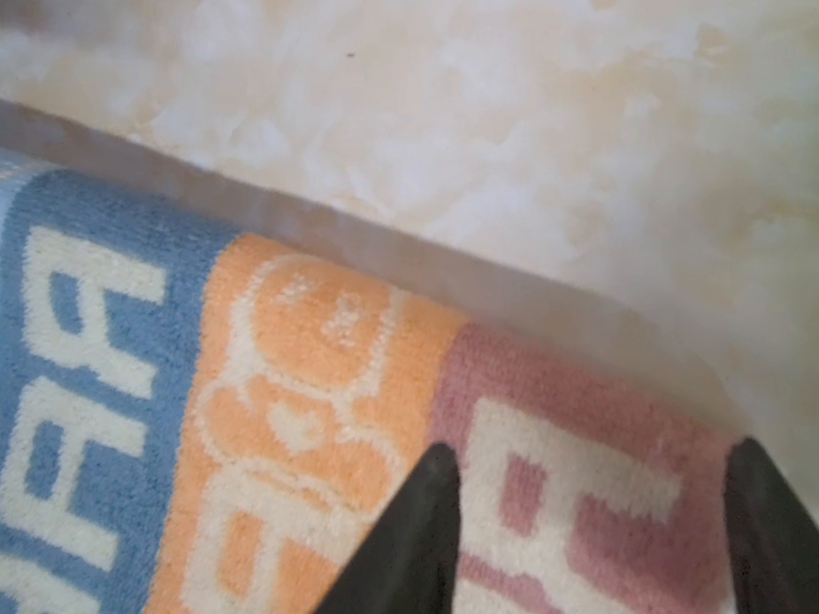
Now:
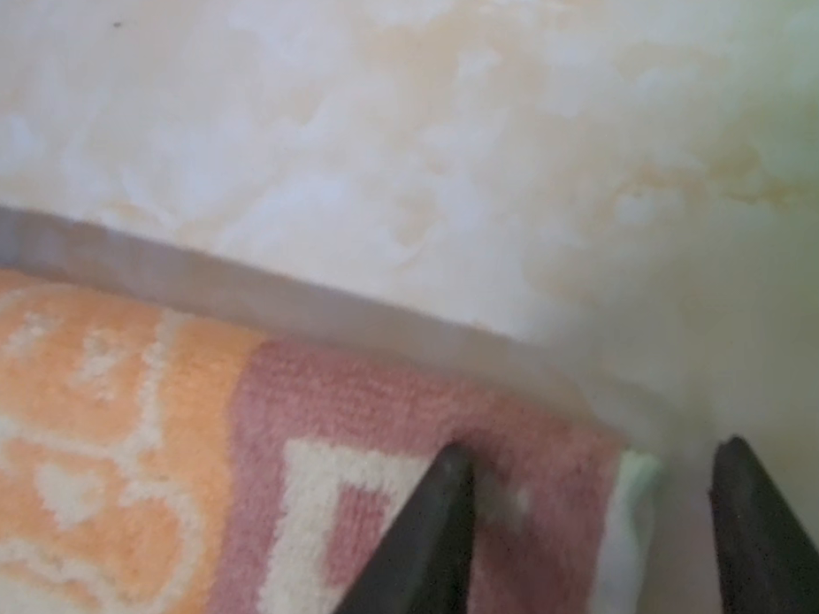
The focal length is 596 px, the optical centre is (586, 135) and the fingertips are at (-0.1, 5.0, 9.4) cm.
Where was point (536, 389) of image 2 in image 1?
[678, 371]
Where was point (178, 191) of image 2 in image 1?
[394, 189]
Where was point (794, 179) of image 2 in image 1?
out of view
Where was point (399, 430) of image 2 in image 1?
[567, 406]
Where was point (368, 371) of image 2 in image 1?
[547, 355]
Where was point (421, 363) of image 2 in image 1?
[583, 350]
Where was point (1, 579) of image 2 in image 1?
[253, 481]
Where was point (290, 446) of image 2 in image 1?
[480, 404]
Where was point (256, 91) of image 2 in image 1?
[460, 115]
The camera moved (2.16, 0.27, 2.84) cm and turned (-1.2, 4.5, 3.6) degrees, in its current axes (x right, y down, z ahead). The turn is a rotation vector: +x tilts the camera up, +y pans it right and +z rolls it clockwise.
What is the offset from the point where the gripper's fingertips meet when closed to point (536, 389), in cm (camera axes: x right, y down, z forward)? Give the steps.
In image 1: (678, 371)
Lens distortion: small
With the camera's turn undone = (678, 371) rotated by (1.2, -4.5, -3.6) degrees = (644, 350)
Shift in x = 644 - 536 = 108 px
Pixels from centre = 644 - 586 = 58 px
Depth = (focal length × move right - pixels from centre × move ahead) / shift = (596 × 2.16 - 58 × 2.84) / 108 = (1287.36 - 164.72) / 108 = 1122.64 / 108 = 10.4 cm
Right of the camera ≈ -0.9 cm
Down from the camera ≈ 4.2 cm
Offset = (right, down, depth) - fingertips = (-0.9, 4.2, 10.4) - (-0.1, 5.0, 9.4) = (-0.8, -0.8, 1.0) cm
Between the fingers? maybe
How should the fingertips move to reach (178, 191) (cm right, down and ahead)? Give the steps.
In image 1: (394, 189)
Lens distortion: small
With the camera's turn undone = (394, 189) rotated by (1.2, -4.5, -3.6) degrees = (345, 192)
Shift in x = 345 - 178 = 167 px
Pixels from centre = 345 - 586 = -241 px
Depth = (focal length × move right - pixels from centre × move ahead) / shift = (596 × 2.16 - (-241) × 2.84) / 167 = (1287.36 - (-684.44)) / 167 = 1971.8 / 167 = 11.8 cm
Right of the camera = (x - centre x) × depth / focal length = (178 - 586) × 11.8 / 596 = -8.1 cm
Down from the camera = (y - centre y) × depth / focal length = (191 - 135) × 11.8 / 596 = 1.1 cm
Offset = (right, down, depth) - fingertips = (-8.1, 1.1, 11.8) - (-0.1, 5.0, 9.4) = (-8.0, -3.9, 2.4) cm
Between the fingers? no
